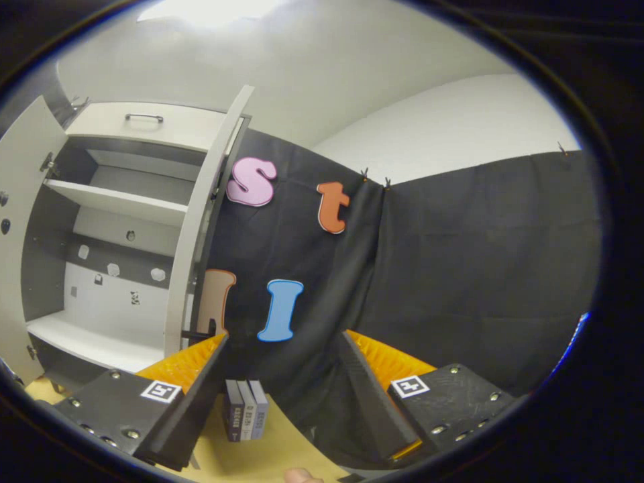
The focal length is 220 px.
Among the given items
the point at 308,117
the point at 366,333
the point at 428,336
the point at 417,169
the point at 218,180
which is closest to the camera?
the point at 218,180

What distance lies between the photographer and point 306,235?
0.821m

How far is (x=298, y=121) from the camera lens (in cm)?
146.2

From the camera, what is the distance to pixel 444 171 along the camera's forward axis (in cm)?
82.0

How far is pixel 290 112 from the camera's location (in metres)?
1.355

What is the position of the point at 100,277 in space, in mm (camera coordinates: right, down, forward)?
(-685, 128, 389)

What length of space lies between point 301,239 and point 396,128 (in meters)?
1.005

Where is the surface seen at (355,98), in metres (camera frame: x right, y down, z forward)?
(0.289, -1.105, 1.166)

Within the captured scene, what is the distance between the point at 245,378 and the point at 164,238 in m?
0.727

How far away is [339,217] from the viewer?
34.91 inches

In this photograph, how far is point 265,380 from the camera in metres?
0.742

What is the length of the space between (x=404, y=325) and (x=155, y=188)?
1.001 metres

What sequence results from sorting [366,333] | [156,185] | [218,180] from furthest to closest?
[366,333], [156,185], [218,180]

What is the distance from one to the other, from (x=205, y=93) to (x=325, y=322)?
183.9 centimetres

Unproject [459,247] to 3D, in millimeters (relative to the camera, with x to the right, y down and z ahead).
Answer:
(487, 18, 638)

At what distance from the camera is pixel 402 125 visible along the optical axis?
3.508ft

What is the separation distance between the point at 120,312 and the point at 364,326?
3.074 feet

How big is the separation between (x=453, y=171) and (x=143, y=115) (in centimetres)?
102.1

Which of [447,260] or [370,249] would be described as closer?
[447,260]

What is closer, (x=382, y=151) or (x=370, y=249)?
(x=370, y=249)

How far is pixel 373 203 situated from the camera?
95.4 centimetres

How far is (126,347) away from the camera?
38.8 centimetres

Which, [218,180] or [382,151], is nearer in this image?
[218,180]
